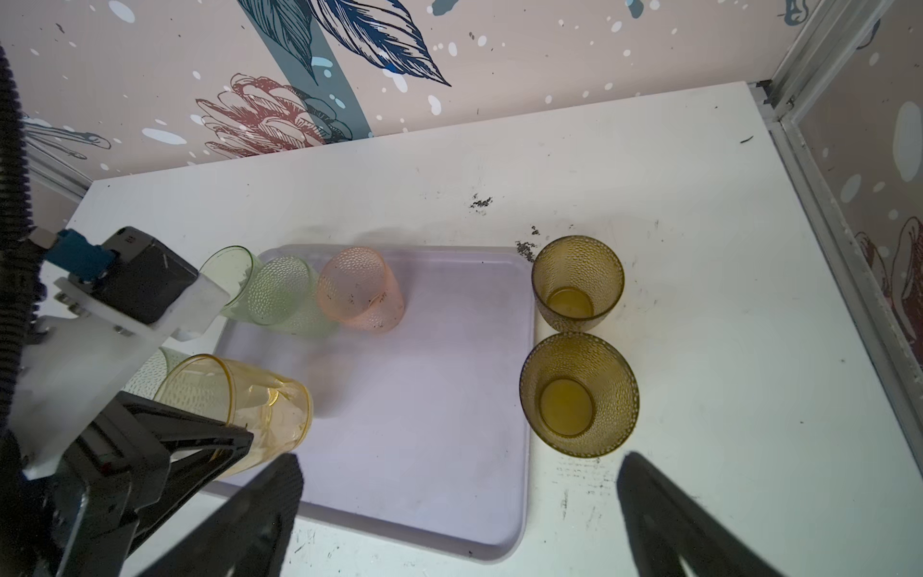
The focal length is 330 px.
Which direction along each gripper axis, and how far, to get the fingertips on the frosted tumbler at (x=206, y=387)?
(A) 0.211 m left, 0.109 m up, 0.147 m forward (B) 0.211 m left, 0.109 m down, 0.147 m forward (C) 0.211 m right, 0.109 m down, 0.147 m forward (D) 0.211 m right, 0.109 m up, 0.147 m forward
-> B
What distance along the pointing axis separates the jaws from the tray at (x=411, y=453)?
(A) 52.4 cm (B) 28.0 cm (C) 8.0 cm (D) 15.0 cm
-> D
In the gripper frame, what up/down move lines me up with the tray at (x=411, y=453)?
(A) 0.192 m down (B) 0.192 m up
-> A
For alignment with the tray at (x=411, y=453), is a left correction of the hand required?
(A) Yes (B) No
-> A
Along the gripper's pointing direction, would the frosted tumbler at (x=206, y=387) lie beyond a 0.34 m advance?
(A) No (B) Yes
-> A
